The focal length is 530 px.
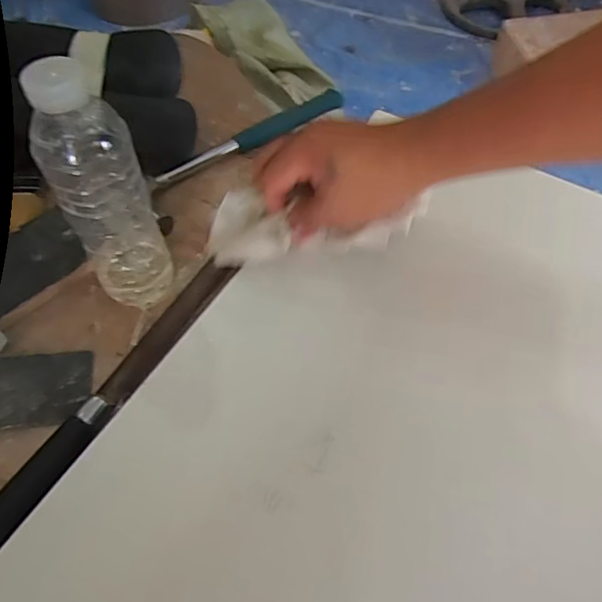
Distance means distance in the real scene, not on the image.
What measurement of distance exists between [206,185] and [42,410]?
23.8 centimetres

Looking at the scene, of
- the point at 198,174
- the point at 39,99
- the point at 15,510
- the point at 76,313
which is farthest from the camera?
the point at 198,174

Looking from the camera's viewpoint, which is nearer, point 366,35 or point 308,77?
point 308,77

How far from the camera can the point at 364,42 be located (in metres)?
1.983

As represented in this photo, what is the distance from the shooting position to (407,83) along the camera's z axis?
177.7 centimetres

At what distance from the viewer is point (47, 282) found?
1.333 ft

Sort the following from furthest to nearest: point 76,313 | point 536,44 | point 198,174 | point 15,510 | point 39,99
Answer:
1. point 536,44
2. point 198,174
3. point 76,313
4. point 15,510
5. point 39,99

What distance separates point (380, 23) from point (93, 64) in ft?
6.408

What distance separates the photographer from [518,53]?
1.694m

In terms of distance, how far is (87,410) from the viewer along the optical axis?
0.355 meters

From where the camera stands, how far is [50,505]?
31.6cm

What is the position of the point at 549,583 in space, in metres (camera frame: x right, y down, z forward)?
(0.148, 0.168, 0.317)

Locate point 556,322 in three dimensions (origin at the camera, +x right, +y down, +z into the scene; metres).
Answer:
(0.187, 0.016, 0.390)

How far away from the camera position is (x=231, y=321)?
1.263ft

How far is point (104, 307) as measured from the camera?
417 millimetres

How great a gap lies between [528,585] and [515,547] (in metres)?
0.021

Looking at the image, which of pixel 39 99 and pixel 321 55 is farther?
pixel 321 55

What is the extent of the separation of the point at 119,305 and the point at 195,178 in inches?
5.72

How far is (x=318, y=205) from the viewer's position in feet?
1.258

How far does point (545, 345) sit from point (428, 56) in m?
1.792

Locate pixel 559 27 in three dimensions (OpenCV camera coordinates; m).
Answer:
(0.817, -0.867, 1.689)

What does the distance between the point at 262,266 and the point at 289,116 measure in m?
0.202

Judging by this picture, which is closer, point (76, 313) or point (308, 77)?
point (76, 313)
